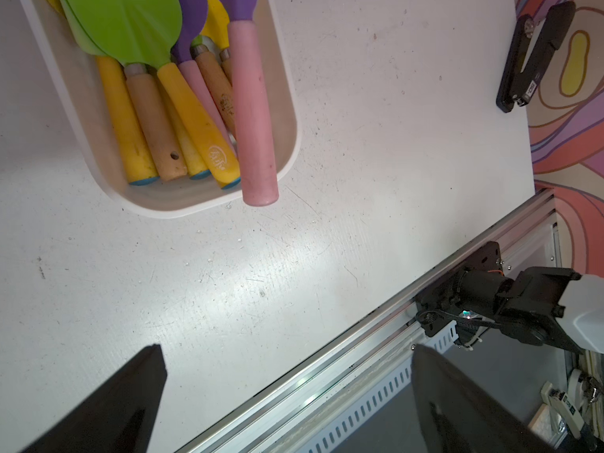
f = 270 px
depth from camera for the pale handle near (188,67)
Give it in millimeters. Somewhere near 223 mm.
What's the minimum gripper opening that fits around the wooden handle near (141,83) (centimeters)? It's about 2.2 cm across.
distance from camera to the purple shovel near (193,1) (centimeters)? The purple shovel near (193,1) sits about 21.1 cm away.
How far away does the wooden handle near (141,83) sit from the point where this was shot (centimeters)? 21.1 cm or so.
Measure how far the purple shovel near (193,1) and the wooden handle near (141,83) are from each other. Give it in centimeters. I get 7.5 cm.
